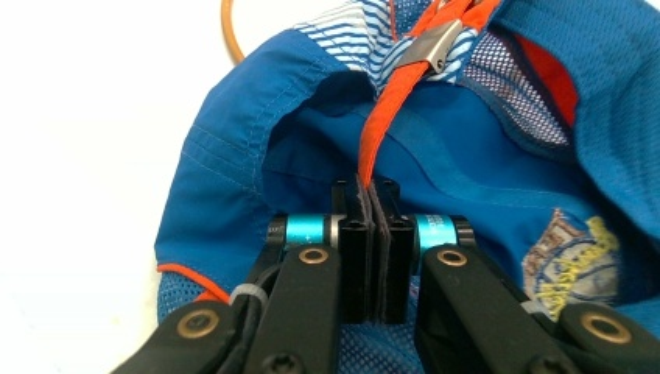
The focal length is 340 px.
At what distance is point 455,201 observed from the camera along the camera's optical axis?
10.5cm

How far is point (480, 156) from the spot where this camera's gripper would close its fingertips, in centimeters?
4.6

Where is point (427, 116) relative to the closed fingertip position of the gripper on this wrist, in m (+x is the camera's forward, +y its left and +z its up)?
(0.008, -0.025, 0.032)

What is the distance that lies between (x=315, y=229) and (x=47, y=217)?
10.5cm

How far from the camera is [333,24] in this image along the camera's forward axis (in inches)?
4.05

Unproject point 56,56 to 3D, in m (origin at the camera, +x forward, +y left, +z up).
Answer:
(0.151, 0.123, 0.058)

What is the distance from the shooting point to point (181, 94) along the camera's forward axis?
0.146 metres

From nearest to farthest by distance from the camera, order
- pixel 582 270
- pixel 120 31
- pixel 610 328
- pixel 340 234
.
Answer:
pixel 610 328 → pixel 340 234 → pixel 582 270 → pixel 120 31

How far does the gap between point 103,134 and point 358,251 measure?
11.9 cm

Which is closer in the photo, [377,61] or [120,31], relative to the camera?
[377,61]

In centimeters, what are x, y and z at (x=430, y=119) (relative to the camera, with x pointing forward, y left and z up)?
(12.0, -3.6, 2.4)

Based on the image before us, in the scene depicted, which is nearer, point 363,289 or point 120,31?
point 363,289

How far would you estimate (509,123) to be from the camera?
0.122 meters

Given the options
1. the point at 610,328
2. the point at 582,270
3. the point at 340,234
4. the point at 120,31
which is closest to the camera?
the point at 610,328

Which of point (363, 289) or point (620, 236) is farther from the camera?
point (620, 236)

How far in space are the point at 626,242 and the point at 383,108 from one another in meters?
0.083

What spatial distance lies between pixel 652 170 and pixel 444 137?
58 mm

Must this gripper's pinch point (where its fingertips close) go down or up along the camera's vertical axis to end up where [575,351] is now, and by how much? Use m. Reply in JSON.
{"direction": "down", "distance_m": 0.018}

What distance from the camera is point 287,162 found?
0.109 m

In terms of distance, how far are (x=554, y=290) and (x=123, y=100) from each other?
0.173m

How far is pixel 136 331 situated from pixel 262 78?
0.288ft

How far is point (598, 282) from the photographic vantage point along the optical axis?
9.7 centimetres

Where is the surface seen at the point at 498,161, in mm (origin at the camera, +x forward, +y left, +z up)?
(119, -60, 9)

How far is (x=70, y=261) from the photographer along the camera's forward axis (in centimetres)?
11.4

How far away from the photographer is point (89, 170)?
128 mm

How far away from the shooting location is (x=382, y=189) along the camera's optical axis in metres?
0.093

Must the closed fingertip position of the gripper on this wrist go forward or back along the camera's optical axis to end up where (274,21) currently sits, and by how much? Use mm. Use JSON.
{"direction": "forward", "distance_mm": 55}
